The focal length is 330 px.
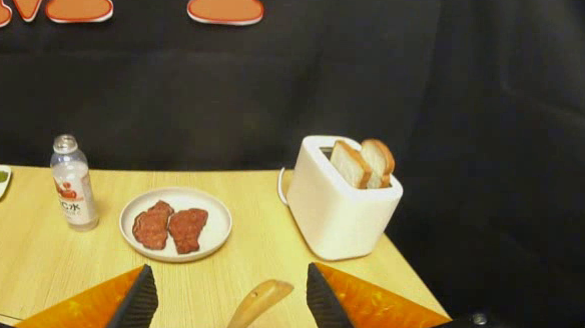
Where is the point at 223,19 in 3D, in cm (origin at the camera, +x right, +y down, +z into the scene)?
(-12.8, -32.6, 56.8)

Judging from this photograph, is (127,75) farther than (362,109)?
No

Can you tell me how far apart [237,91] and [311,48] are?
195mm

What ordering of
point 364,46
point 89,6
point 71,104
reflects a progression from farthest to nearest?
1. point 364,46
2. point 71,104
3. point 89,6

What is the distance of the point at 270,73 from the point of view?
667 mm

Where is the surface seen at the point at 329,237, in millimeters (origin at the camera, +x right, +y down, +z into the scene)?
(60, 130, 489)

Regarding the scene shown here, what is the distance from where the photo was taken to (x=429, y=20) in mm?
711

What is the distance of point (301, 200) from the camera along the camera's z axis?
575 mm

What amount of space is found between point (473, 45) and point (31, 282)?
1057 millimetres

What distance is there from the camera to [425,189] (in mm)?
846

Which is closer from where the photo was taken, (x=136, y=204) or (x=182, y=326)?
(x=182, y=326)

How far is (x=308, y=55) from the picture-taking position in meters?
0.668

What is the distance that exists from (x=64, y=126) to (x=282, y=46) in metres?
0.537

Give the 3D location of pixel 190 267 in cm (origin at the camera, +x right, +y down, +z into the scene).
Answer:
(-14.9, 18.7, 45.8)

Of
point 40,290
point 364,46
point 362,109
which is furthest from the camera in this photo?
point 362,109

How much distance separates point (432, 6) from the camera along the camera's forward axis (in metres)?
0.692

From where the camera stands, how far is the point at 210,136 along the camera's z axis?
2.333 feet

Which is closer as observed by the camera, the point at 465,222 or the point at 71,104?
the point at 71,104

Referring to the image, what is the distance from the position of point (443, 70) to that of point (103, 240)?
0.893 meters

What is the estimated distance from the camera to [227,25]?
0.578 metres

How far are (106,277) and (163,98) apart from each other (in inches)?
16.85

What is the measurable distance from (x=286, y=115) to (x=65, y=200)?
513 mm

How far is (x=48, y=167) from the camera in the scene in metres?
0.629
